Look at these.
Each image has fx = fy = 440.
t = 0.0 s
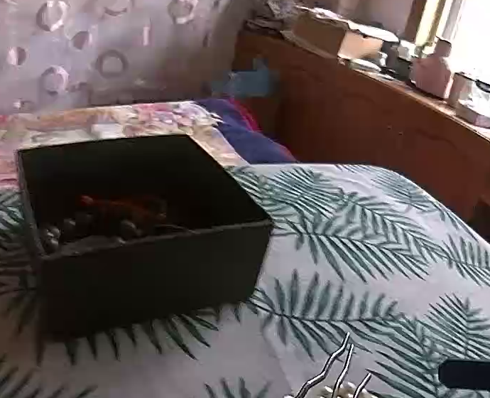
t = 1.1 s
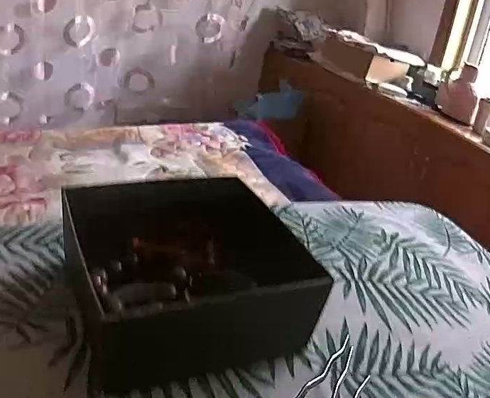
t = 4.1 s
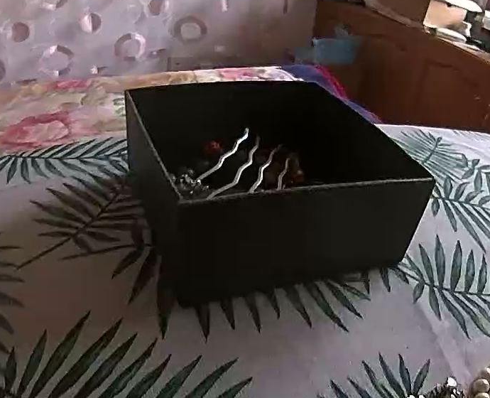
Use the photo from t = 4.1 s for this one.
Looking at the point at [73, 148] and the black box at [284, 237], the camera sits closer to the black box at [284, 237].
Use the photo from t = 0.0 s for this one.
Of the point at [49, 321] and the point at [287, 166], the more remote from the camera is the point at [287, 166].
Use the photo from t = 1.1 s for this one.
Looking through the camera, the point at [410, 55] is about 70.6 inches away.
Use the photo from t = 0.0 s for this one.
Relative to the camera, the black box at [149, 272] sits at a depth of 8.3 inches.
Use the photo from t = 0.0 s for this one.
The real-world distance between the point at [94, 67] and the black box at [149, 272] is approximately 77.4 inches.
